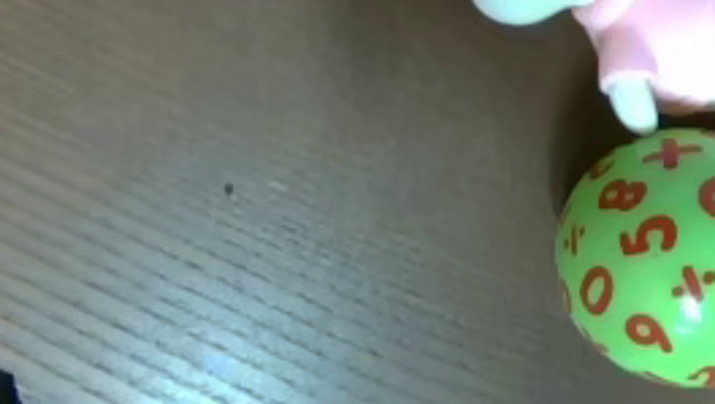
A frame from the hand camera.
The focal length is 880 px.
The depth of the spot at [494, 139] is 26 cm.
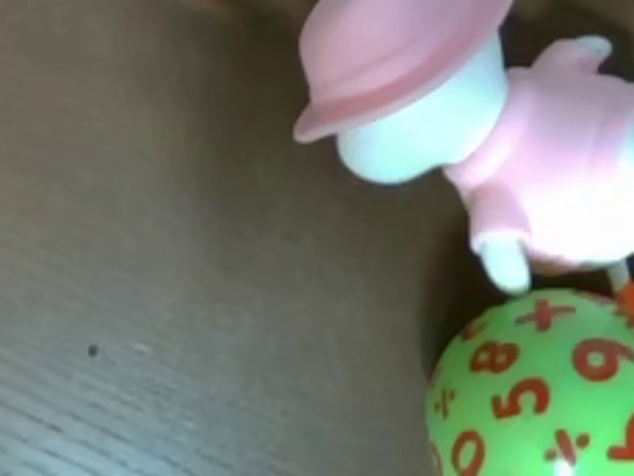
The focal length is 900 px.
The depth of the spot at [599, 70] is 27 cm.
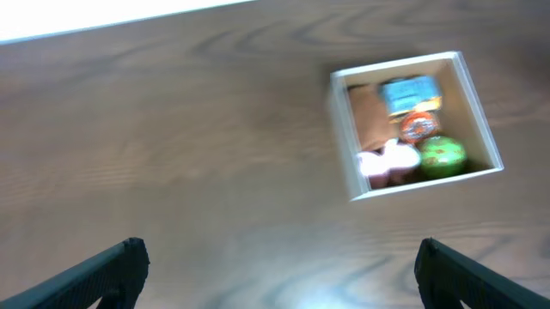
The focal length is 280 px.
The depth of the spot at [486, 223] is 45 cm.
